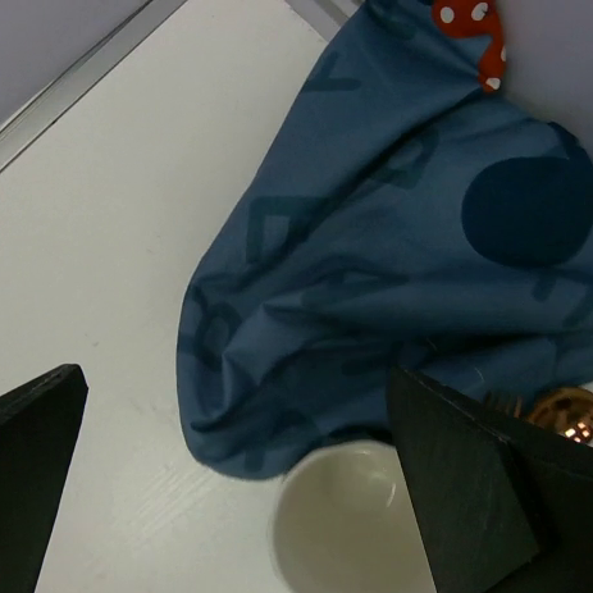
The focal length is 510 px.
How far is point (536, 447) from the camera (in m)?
0.083
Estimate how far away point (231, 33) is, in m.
0.385
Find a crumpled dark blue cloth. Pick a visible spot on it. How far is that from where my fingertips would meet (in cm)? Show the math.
Where the fingertips would meet: at (232, 376), depth ≈ 14.9 cm
Crumpled dark blue cloth: at (405, 282), depth ≈ 28.5 cm
Ahead = object depth - fingertip depth = 28.5 - 14.9 = 13.6 cm
Right of the fingertips ≈ 9.8 cm
Down from the fingertips ≈ -3.4 cm
Distance = √(ahead² + right² + down²) = √(13.6² + 9.8² + (-3.4)²) = 17.1 cm
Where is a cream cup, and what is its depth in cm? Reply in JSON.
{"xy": [352, 512], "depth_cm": 22.5}
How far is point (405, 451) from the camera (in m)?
0.132
